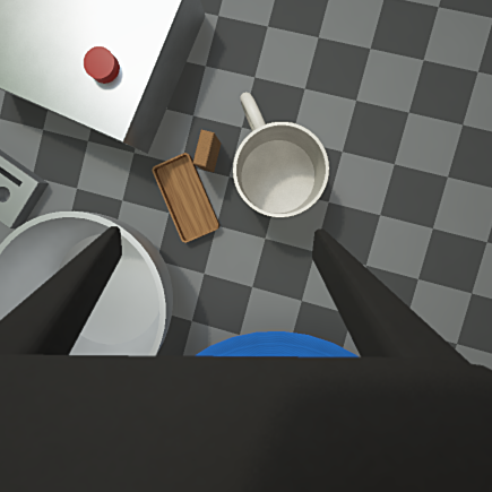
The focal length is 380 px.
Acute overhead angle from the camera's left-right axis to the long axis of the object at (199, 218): 67°
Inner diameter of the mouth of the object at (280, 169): 70 mm
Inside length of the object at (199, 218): 77 mm
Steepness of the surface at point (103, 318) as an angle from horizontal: 0°
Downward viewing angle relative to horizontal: 84°
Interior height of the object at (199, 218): 10 mm
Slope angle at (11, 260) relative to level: 85°
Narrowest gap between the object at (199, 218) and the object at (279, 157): 33 mm
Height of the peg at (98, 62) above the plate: 12 mm
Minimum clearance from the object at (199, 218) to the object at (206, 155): 5 mm
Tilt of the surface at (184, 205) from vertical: 90°
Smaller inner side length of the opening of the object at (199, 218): 36 mm
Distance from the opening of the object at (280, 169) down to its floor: 66 mm
